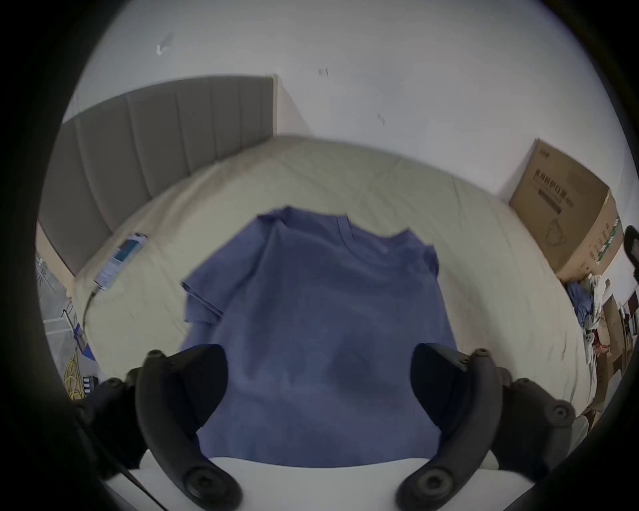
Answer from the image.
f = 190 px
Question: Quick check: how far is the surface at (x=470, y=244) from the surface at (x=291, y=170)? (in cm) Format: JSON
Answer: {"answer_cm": 53.2}

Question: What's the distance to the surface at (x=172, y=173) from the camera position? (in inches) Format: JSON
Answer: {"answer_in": 17.3}

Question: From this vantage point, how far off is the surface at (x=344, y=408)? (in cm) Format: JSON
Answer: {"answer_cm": 15.1}

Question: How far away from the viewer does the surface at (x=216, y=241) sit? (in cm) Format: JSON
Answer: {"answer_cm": 30.1}

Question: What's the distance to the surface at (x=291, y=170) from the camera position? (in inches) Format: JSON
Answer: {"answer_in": 20.7}

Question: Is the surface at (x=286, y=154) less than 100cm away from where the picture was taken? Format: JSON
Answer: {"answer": true}

